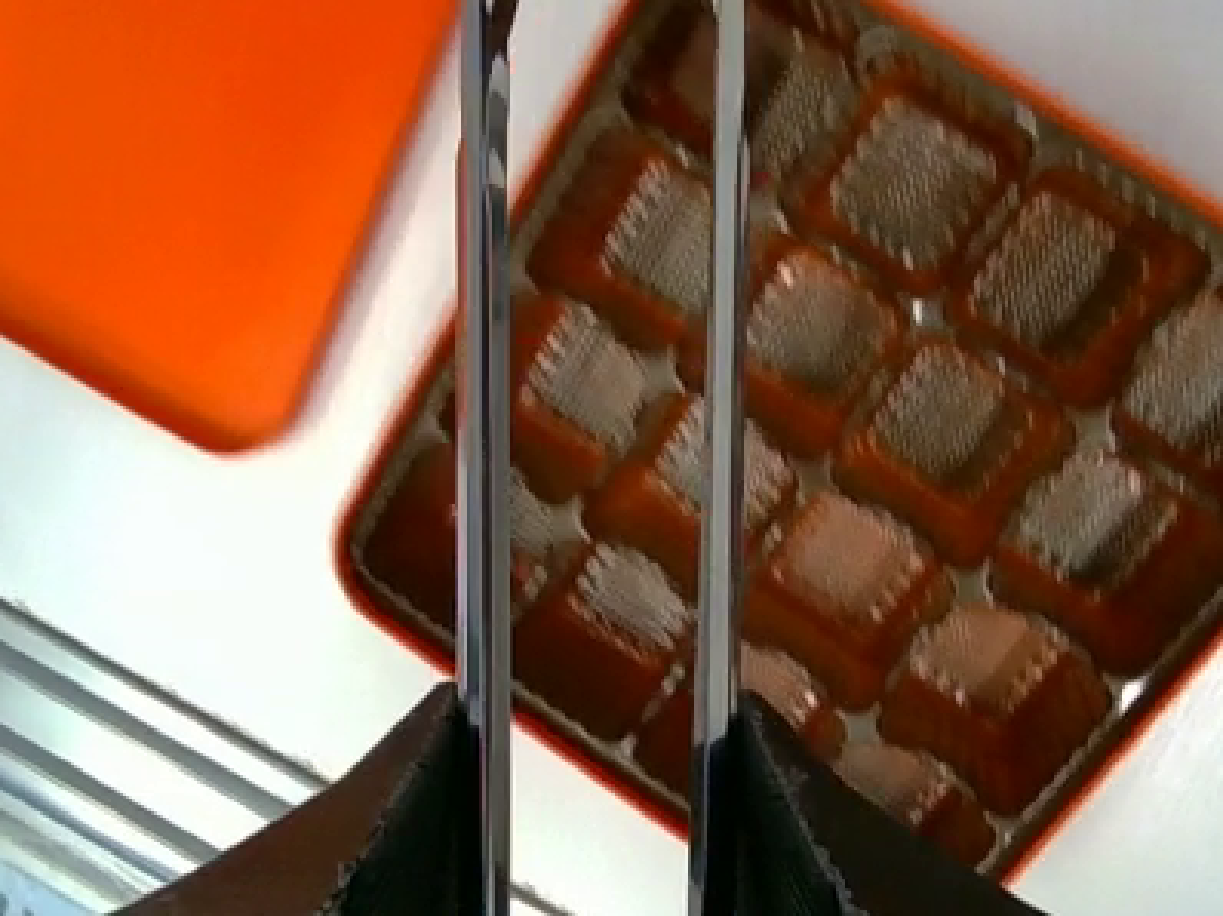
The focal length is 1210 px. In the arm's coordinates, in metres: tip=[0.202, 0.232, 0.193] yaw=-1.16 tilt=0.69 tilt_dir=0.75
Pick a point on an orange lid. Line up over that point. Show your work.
Orange lid: pixel (118, 72)
Where the gripper would land: (784, 487)
Error right in the picture ≈ -0.194 m
Error up in the picture ≈ 0.110 m
Picture right, in the arm's axes = (cos(yaw), sin(yaw)) = (cos(-1.16), sin(-1.16)) = (0.399, -0.917)
Picture up, in the arm's axes = (-sin(yaw), cos(yaw)) = (0.917, 0.399)
Move = error right × picture right + error up × picture up = -0.194 × (0.399, -0.917) + 0.110 × (0.917, 0.399) = (0.023, 0.222) m
Target = tip + move = (0.202, 0.232) + (0.023, 0.222) = (0.225, 0.454) m
Distance to move = √(0.023² + 0.222²) = 0.223 m
Lined up already (within 0.02 m)? 0.223 ≥ 0.02, so no
